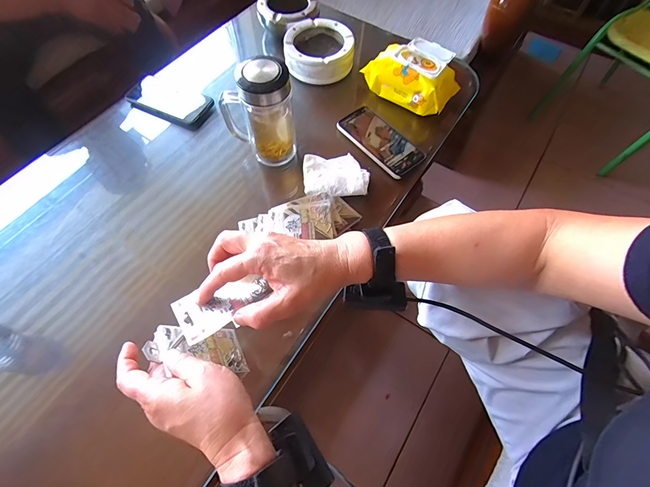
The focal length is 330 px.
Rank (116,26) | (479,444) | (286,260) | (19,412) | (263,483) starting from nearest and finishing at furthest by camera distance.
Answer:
(263,483), (286,260), (19,412), (479,444), (116,26)

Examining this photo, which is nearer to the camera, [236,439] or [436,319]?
[236,439]

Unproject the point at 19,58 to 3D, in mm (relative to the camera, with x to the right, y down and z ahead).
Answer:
(-676, -410, 728)

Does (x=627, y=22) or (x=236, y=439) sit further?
(x=627, y=22)

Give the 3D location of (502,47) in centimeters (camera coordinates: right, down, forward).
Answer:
(48.2, -53.3, 89.4)

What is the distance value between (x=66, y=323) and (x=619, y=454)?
61.4 centimetres

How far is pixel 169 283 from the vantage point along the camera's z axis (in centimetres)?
48.7

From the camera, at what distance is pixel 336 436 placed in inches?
37.79

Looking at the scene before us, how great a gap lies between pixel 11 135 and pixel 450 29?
1.160 meters

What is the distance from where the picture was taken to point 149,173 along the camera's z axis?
1.897 feet

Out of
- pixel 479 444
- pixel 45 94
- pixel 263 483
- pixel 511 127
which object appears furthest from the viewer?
pixel 511 127

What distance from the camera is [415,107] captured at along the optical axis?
620mm

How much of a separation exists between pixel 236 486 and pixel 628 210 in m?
1.534

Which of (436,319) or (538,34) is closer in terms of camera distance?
(436,319)

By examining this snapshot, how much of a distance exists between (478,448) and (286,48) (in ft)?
2.960

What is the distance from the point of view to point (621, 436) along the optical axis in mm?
230

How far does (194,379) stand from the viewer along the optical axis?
0.283 m

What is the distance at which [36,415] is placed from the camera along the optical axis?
16.36 inches

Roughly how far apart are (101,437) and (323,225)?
1.289ft

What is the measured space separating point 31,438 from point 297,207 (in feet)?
1.466

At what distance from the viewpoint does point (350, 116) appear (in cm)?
61.8

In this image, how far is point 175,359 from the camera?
317mm

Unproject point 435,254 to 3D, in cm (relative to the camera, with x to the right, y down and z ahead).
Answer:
(10.8, 1.1, 31.9)
